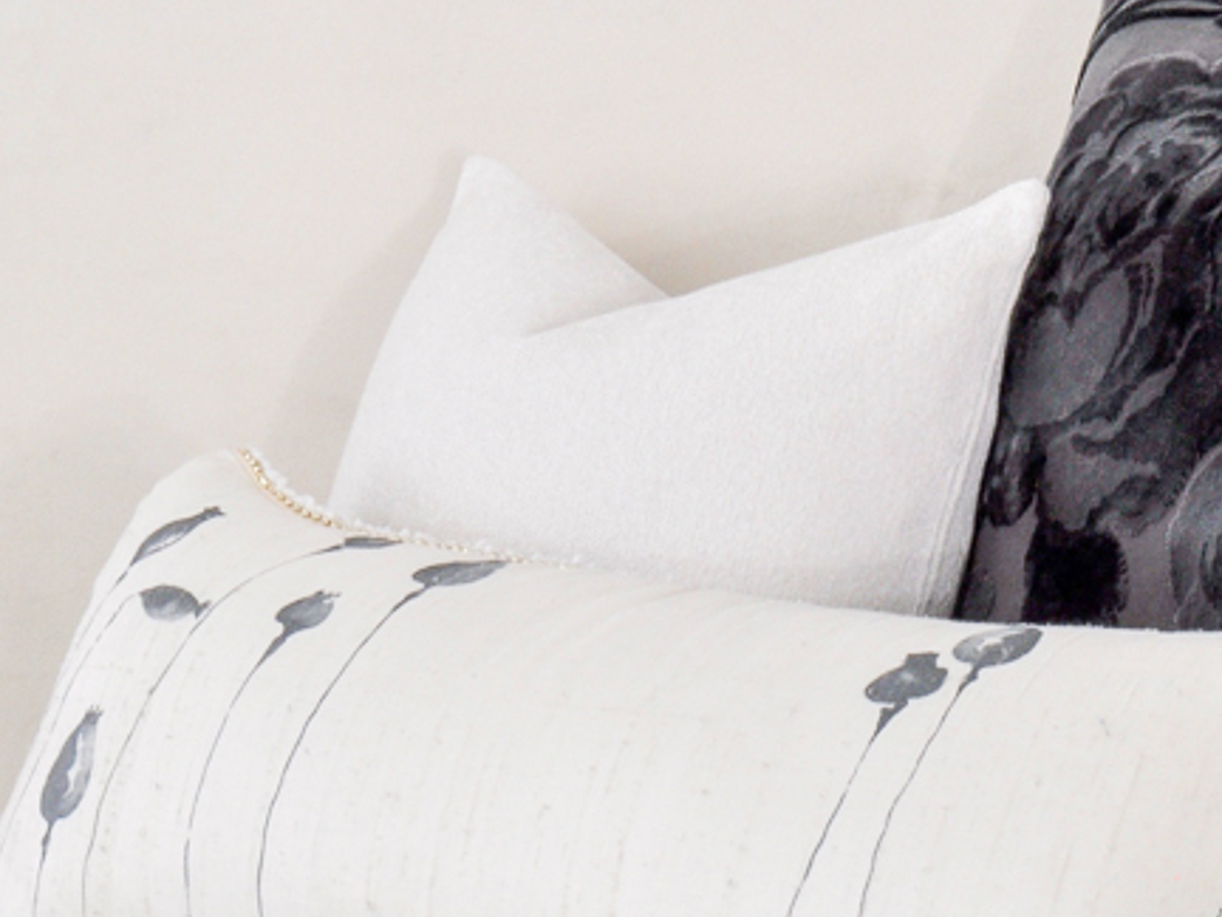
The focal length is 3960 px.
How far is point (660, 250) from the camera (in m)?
2.313
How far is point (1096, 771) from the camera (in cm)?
172.5
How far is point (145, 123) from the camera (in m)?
2.362
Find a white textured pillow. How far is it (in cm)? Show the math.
Location: (694, 400)
Endpoints: (366, 400), (994, 406)
Span in pixels = √((994 − 366)² + (406 − 400)²) = 628 px
True span ≈ 31.9 cm
Distance = focal length × true span / span in pixels = 3960 × 31.9 / 628 = 201.2 cm
